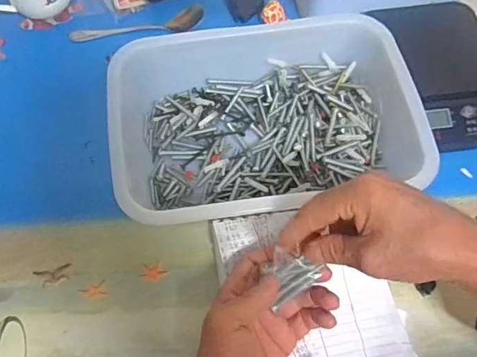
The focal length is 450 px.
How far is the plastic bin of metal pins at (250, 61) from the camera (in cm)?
46.2
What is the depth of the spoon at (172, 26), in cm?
55.4
